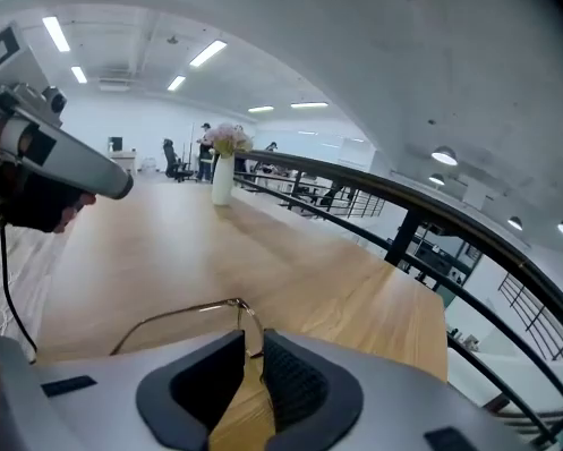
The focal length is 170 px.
Depth reading at point <377, 149>? Tell me briefly.
Depth: 4.26 m.
How far is point <378, 120> from point <159, 122>? Tell me briefly.
Around 6.03 m.
How far does point <377, 149> sit from point <368, 316>? Tell me briefly.
Just about 5.16 m.
